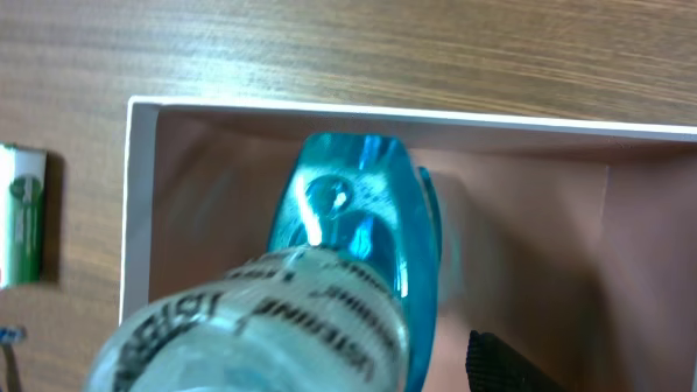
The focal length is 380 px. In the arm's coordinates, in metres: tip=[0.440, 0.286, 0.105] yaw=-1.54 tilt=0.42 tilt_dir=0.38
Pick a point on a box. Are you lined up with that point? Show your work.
Box: pixel (595, 205)
Going straight down, the gripper lands at: (402, 266)
Gap right in the picture ≈ 0.097 m
Gap up in the picture ≈ 0.034 m
Picture right, in the arm's axes = (cos(yaw), sin(yaw)) = (cos(-1.54), sin(-1.54)) = (0.031, -1.000)
Picture up, in the arm's axes = (-sin(yaw), cos(yaw)) = (1.000, 0.031)
Move = gap right × picture right + gap up × picture up = 0.097 × (0.031, -1.000) + 0.034 × (1.000, 0.031) = (0.037, -0.096) m
Target = tip + move = (0.440, 0.286) + (0.037, -0.096) = (0.477, 0.190) m
Length of the move = √(0.037² + (-0.096)²) = 0.103 m
Lined up (within 0.02 m)? 0.103 ≥ 0.02, so no
